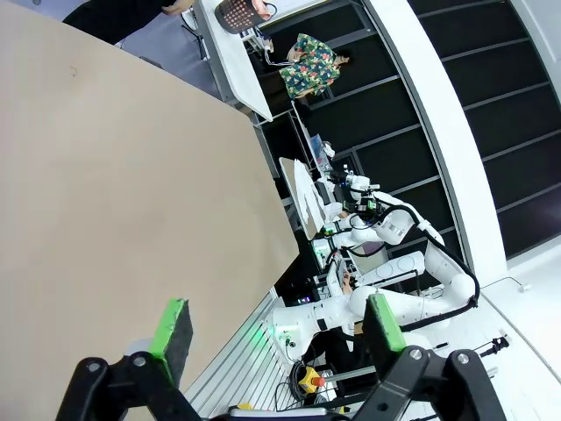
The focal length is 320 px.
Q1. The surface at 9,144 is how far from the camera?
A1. Approximately 0.249 meters

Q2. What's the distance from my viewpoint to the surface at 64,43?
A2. Approximately 0.357 meters

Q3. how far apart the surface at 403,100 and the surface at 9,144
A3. Approximately 4.870 meters

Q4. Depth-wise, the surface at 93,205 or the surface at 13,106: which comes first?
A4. The surface at 13,106

